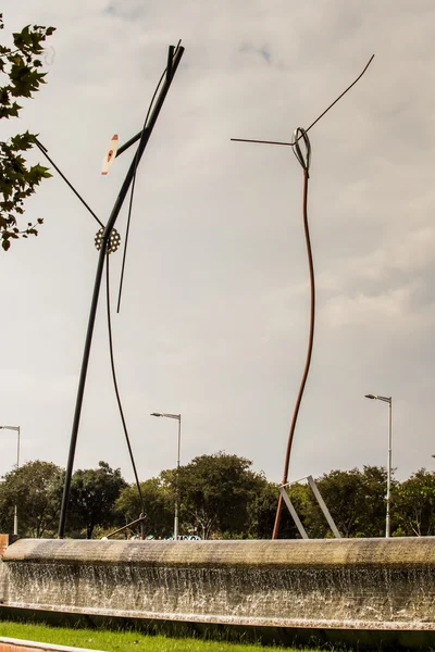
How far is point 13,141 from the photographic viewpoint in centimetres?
755

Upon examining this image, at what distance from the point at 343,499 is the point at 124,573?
41.0m

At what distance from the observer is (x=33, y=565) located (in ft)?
45.6

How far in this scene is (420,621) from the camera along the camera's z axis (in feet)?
30.5

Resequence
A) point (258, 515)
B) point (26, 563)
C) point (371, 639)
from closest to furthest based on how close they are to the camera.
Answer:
point (371, 639), point (26, 563), point (258, 515)

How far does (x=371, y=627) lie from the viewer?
9.48m

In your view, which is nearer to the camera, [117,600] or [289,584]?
[289,584]

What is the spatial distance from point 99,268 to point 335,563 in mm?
8087

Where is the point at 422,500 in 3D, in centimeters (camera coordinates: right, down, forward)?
(1052, 895, 4647)

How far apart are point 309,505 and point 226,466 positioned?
577 cm

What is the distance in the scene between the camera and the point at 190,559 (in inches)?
452

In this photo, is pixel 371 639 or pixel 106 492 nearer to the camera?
pixel 371 639

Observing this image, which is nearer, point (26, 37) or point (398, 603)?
point (26, 37)

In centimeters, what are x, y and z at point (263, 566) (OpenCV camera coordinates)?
(54, 284, 1068)

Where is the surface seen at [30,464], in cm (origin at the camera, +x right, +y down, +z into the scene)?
(-1430, 1063, 6944)

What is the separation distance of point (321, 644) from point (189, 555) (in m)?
2.37

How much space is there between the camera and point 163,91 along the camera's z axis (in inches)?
648

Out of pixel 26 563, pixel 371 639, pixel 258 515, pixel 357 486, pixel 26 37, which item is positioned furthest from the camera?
pixel 258 515

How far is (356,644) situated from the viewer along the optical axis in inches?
372

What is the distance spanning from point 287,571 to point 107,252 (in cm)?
781

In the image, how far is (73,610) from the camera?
1292 centimetres

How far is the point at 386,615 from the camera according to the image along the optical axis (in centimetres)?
959

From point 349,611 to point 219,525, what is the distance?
50823mm
